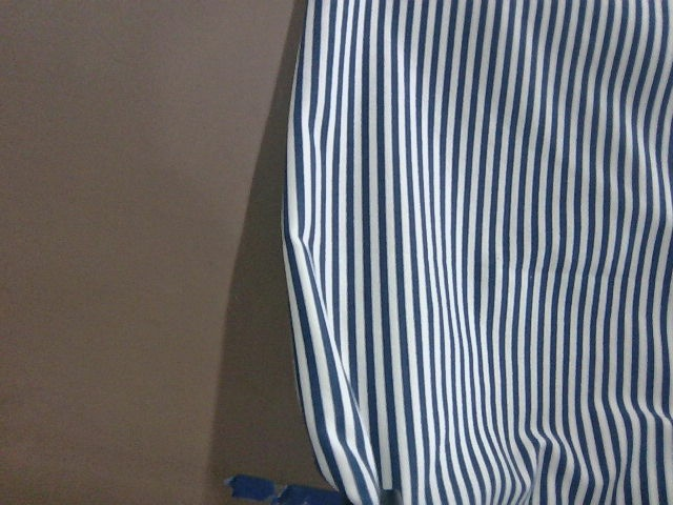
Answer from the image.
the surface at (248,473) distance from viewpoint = 21.6 centimeters
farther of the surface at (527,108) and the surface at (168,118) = the surface at (527,108)
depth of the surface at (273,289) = 21.4 centimeters
